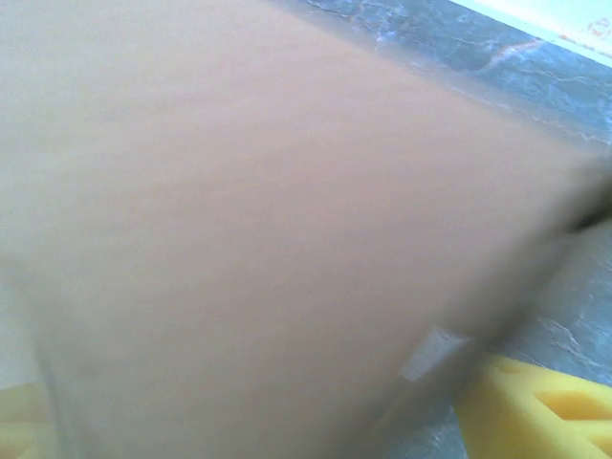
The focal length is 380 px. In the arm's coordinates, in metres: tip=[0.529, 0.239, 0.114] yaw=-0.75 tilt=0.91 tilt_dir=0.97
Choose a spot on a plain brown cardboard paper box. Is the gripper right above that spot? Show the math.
Plain brown cardboard paper box: at (250, 206)
Going straight down, the gripper lands at: (345, 382)
Error right in the image ~ -0.052 m
Error up in the image ~ 0.095 m
Image right, in the arm's axes = (cos(yaw), sin(yaw)) = (cos(-0.75), sin(-0.75)) = (0.732, -0.682)
Image up, in the arm's axes = (-sin(yaw), cos(yaw)) = (0.682, 0.732)
Move = error right * image right + error up * image up = -0.052 * (0.732, -0.682) + 0.095 * (0.682, 0.732) = (0.027, 0.105) m
Goal = tip + move = (0.529, 0.239) + (0.027, 0.105) = (0.556, 0.344) m
Distance to move = sqrt(0.027**2 + 0.105**2) = 0.108 m
Lined up (within 0.02 m)? 0.108 >= 0.02, so no
